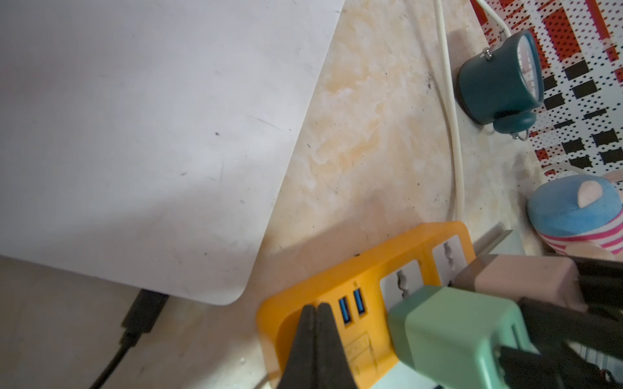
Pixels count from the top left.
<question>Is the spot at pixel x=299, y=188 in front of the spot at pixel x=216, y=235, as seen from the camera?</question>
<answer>nope</answer>
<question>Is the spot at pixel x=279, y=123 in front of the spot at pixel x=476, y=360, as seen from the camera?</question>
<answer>nope</answer>
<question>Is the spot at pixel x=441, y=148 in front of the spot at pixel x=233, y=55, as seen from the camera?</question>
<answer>nope</answer>
